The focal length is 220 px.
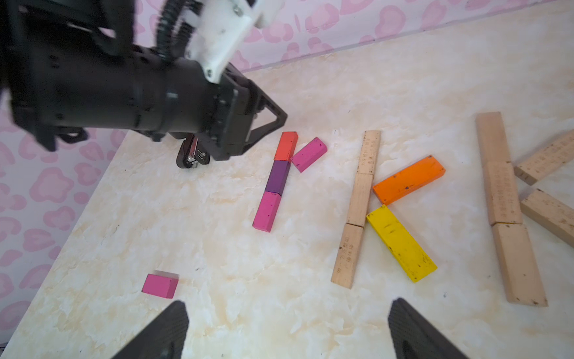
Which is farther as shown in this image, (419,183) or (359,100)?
(359,100)

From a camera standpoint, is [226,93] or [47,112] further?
[226,93]

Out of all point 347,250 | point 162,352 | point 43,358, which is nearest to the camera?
point 162,352

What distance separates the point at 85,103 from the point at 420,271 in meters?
0.33

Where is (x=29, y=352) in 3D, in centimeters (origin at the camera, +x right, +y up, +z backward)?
(-50.6, -31.7, -41.4)

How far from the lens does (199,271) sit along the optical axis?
1.211ft

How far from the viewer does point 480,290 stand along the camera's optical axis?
240mm

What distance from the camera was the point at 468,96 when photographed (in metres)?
0.35

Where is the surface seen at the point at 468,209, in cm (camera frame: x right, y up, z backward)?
(22.7, -3.5, -28.0)

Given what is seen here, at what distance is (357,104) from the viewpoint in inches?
16.48

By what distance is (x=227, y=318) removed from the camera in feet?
1.04

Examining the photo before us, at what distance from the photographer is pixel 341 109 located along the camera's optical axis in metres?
0.43

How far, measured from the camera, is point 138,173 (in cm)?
55.8

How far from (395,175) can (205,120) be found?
0.26 m

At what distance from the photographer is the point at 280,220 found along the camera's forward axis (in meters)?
0.36

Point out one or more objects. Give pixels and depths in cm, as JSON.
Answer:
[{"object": "yellow block", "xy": [400, 243], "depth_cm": 27.4}, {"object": "orange block", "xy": [409, 179], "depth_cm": 30.7}]

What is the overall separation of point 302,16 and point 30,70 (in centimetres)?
50.8

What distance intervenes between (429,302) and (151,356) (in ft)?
0.93
